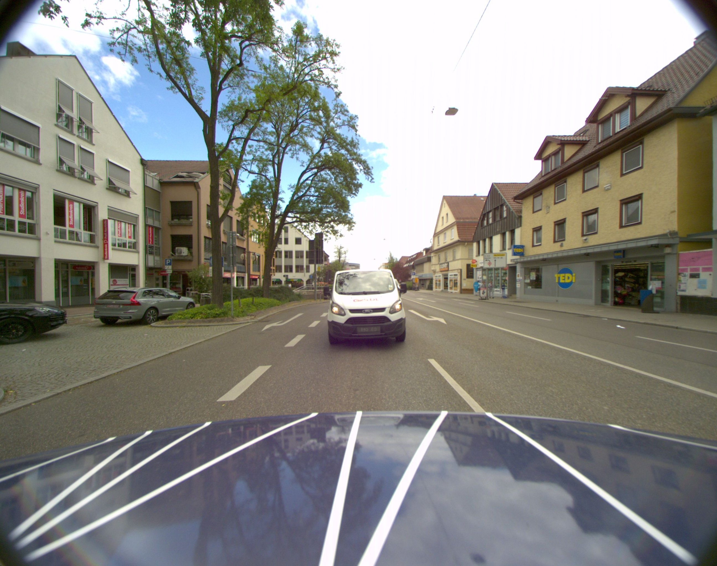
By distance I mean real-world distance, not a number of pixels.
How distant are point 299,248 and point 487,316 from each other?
52.7 meters

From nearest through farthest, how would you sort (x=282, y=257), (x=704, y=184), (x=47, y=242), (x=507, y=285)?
1. (x=704, y=184)
2. (x=47, y=242)
3. (x=507, y=285)
4. (x=282, y=257)

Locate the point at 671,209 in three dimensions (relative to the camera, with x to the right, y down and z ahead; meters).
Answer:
(13.79, -3.37, 11.13)

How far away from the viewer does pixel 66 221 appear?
50.7 feet

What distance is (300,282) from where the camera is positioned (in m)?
69.7

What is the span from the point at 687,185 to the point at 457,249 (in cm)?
2453

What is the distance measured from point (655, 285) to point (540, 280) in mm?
7514

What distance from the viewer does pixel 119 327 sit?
11.2 m

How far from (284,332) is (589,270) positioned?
17.7 m

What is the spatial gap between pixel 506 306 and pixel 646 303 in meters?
6.64

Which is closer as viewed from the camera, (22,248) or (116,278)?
(22,248)

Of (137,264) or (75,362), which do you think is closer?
(75,362)

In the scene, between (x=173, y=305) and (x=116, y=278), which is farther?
(x=116, y=278)

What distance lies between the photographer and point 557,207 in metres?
17.6

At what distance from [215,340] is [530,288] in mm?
22182

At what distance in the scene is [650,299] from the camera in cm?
1122

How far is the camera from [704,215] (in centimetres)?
1092

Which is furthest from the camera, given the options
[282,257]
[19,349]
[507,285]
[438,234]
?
[282,257]

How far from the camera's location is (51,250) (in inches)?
572

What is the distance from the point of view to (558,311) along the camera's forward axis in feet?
44.8

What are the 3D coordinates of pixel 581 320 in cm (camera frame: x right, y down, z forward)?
(948, 149, 1077)

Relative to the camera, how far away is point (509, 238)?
913 inches

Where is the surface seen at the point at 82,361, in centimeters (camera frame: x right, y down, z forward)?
(-673, 183, 610)
